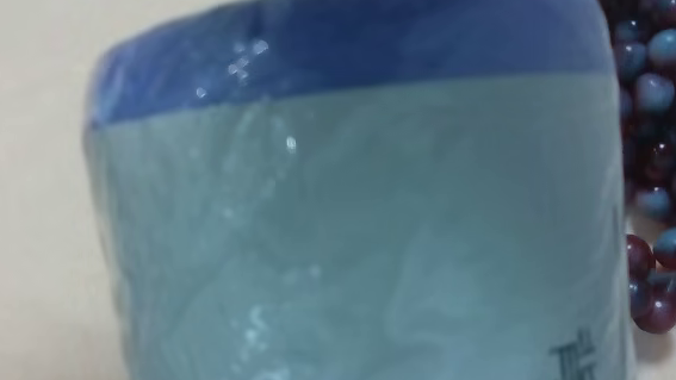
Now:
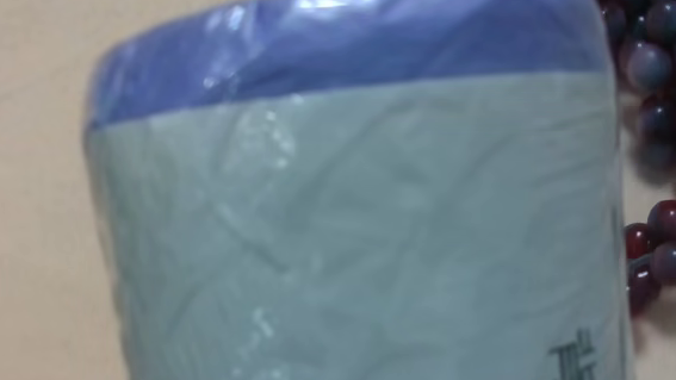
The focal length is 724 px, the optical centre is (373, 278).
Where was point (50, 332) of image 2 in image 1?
[6, 351]
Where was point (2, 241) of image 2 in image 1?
out of view
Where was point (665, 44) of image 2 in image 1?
[626, 83]
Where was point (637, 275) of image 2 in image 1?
hidden
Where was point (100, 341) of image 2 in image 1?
[58, 361]
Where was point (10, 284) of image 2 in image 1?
out of view
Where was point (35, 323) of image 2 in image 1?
out of view
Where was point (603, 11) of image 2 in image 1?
hidden
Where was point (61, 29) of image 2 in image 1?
[29, 45]
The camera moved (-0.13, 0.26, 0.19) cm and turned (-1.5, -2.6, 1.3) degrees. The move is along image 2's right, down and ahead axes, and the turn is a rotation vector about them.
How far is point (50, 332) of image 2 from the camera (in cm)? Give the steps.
Match in image 1: (6, 351)
Lens distortion: small
Corrected for the turn = (6, 351) rotated by (1.5, 2.6, -1.3) degrees = (49, 338)
Parallax in y = 338 - 332 = 6 px, too small to triangulate
Depth ≈ 31.9 cm
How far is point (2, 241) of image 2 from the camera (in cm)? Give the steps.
Match in image 1: out of view, so can't triangulate
Depth ≈ 32.9 cm
